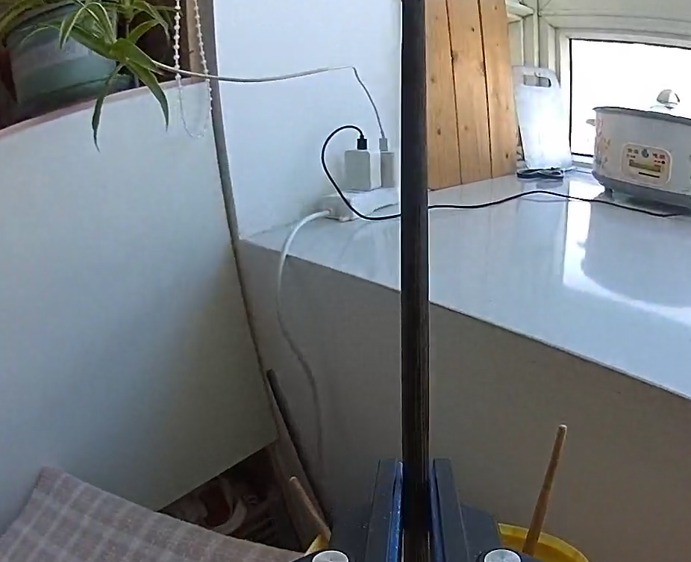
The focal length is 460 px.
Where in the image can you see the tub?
(544, 549)

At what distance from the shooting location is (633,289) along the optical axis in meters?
0.318

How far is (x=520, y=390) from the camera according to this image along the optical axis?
0.278 meters

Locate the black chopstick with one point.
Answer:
(413,232)

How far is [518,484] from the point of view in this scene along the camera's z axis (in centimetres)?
29.6

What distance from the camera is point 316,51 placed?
0.544 m

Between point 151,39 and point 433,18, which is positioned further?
point 433,18

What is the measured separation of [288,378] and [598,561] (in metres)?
0.399

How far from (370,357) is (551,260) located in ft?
0.611

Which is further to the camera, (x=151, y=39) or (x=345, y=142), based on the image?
(x=345, y=142)

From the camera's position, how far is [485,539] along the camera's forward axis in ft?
0.256

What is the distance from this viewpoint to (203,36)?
456 millimetres

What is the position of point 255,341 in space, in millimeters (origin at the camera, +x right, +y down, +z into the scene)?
(-121, 78, 602)

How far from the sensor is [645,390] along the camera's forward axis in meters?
0.207

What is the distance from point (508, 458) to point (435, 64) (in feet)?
1.933

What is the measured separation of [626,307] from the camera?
29.1 cm

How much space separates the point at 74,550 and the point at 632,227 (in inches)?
28.41

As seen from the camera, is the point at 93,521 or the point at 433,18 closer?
the point at 93,521

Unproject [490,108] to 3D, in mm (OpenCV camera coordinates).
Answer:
(245, -316, 754)
